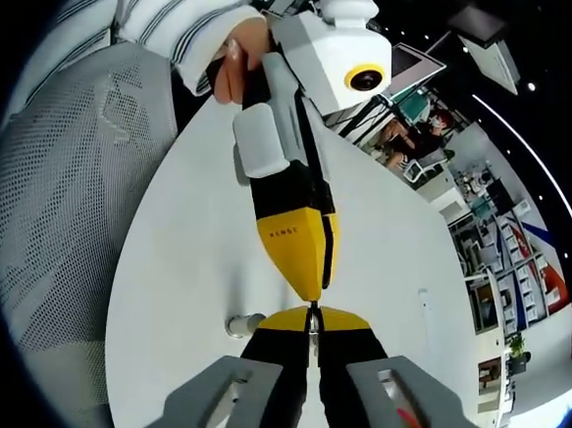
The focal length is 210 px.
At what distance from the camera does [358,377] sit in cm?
4.6

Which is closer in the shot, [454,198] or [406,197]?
[406,197]

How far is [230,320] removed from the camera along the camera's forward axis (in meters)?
0.193

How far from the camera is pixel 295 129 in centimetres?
9.9

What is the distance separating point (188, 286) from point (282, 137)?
178 mm

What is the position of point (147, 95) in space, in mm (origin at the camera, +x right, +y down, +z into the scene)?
(-180, -149, 189)

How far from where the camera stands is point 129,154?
0.639ft

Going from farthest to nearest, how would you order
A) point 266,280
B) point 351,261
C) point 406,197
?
1. point 406,197
2. point 351,261
3. point 266,280

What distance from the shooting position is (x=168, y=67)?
0.198 meters

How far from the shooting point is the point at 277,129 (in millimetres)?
90

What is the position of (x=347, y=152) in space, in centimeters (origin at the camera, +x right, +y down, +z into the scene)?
(17.2, -17.5, 55.1)

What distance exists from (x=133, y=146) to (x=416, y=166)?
2.538m

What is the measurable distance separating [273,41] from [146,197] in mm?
212

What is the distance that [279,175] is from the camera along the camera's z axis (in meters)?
0.096

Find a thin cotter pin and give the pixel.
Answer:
(313, 320)

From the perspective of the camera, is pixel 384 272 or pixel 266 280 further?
pixel 384 272

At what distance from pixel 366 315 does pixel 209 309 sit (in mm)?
239

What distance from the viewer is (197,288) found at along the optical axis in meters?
0.194
